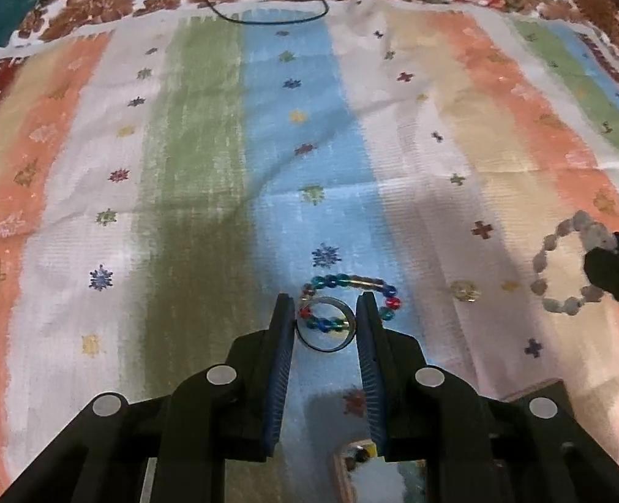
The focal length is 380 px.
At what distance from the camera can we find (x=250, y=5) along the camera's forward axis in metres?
0.523

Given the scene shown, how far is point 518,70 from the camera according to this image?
0.464m

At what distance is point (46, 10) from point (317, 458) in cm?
87.2

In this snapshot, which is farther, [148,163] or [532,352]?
[148,163]

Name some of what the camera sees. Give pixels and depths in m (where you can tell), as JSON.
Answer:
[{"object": "multicoloured bead bracelet", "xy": [382, 287]}, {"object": "striped cloth", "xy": [196, 153], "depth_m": 0.348}, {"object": "thin metal ring", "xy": [326, 332]}]

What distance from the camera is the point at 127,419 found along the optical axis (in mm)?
64

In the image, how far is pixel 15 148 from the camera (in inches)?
13.76

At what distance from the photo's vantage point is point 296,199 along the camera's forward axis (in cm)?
32.1

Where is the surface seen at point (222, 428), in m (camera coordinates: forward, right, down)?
(0.067, -0.017, 0.035)

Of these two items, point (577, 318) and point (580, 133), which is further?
point (580, 133)

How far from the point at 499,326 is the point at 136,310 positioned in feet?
0.906

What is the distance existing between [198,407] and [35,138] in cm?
45.9

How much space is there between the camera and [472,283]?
0.281m

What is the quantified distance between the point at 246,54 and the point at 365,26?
0.620ft

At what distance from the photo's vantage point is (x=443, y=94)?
0.405 meters

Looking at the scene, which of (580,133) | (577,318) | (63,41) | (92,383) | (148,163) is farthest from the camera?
(63,41)

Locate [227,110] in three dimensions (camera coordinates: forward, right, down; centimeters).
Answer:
(38.1, -9.0, -15.1)

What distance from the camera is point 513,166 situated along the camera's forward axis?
348 millimetres
